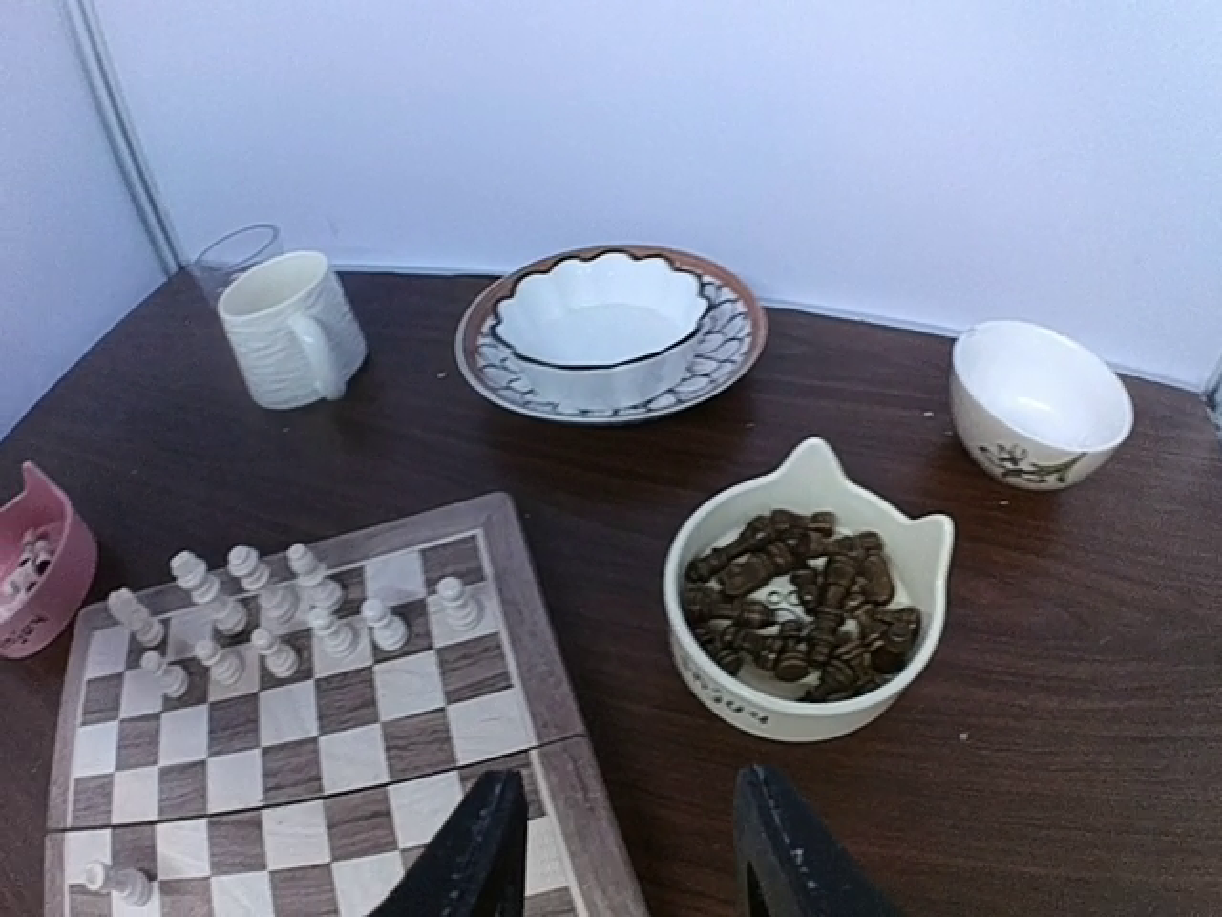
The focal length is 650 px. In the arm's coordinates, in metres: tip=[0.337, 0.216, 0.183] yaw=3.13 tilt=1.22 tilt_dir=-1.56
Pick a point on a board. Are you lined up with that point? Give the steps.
Board: pixel (264, 793)
Spot straight below the gripper: (665, 908)
Error right in the image ≈ -0.169 m
Error up in the image ≈ 0.033 m
Image right, in the arm's axes = (cos(yaw), sin(yaw)) = (cos(3.13), sin(3.13)) = (-1.000, 0.012)
Image up, in the arm's axes = (-sin(yaw), cos(yaw)) = (-0.012, -1.000)
Move = error right × image right + error up × image up = -0.169 × (-1.000, 0.012) + 0.033 × (-0.012, -1.000) = (0.169, -0.035) m
Target = tip + move = (0.337, 0.216) + (0.169, -0.035) = (0.506, 0.181) m
Length of the move = √(0.169² + (-0.035)²) = 0.173 m
Lined up (within 0.02 m)? 0.173 ≥ 0.02, so no
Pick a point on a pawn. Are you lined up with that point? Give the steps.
Pawn: pixel (388, 629)
Spot straight below the gripper: (665, 908)
Error right in the image ≈ -0.118 m
Error up in the image ≈ 0.114 m
Image right, in the arm's axes = (cos(yaw), sin(yaw)) = (cos(3.13), sin(3.13)) = (-1.000, 0.012)
Image up, in the arm's axes = (-sin(yaw), cos(yaw)) = (-0.012, -1.000)
Move = error right × image right + error up × image up = -0.118 × (-1.000, 0.012) + 0.114 × (-0.012, -1.000) = (0.117, -0.115) m
Target = tip + move = (0.337, 0.216) + (0.117, -0.115) = (0.454, 0.101) m
Length of the move = √(0.117² + (-0.115)²) = 0.164 m
Lined up (within 0.02 m)? 0.164 ≥ 0.02, so no
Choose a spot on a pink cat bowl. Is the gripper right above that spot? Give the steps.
Pink cat bowl: pixel (65, 545)
Spot straight below the gripper: (665, 908)
Error right in the image ≈ -0.378 m
Error up in the image ≈ 0.159 m
Image right, in the arm's axes = (cos(yaw), sin(yaw)) = (cos(3.13), sin(3.13)) = (-1.000, 0.012)
Image up, in the arm's axes = (-sin(yaw), cos(yaw)) = (-0.012, -1.000)
Move = error right × image right + error up × image up = -0.378 × (-1.000, 0.012) + 0.159 × (-0.012, -1.000) = (0.376, -0.164) m
Target = tip + move = (0.337, 0.216) + (0.376, -0.164) = (0.713, 0.052) m
Length of the move = √(0.376² + (-0.164)²) = 0.410 m
Lined up (within 0.02 m)? 0.410 ≥ 0.02, so no
